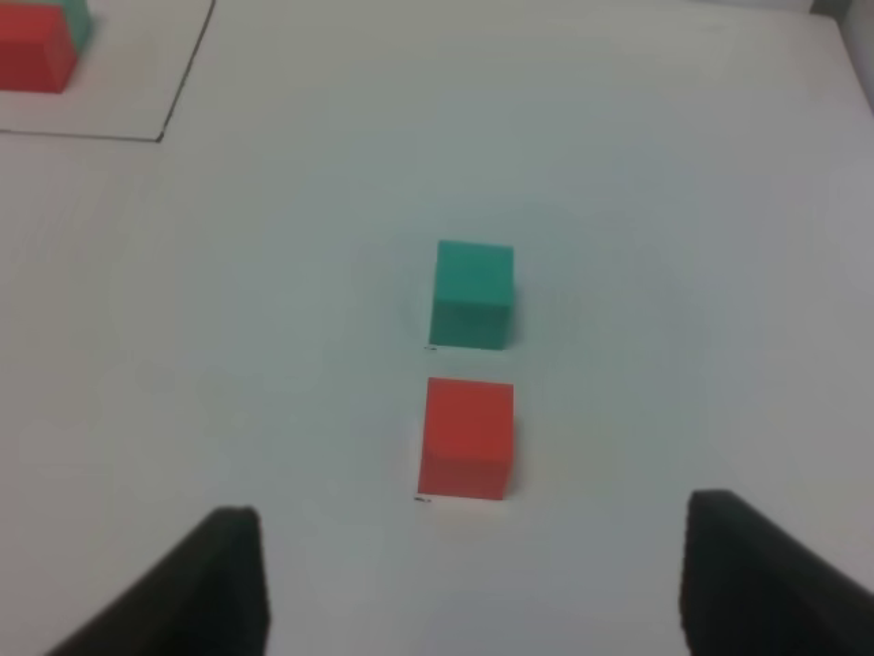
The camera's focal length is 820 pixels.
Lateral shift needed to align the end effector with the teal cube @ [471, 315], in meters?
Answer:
right 0.016
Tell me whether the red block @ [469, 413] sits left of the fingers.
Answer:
no
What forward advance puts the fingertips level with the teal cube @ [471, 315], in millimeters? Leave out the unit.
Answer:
293
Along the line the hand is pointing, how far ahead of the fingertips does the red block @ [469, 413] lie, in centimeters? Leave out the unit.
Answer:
23.2
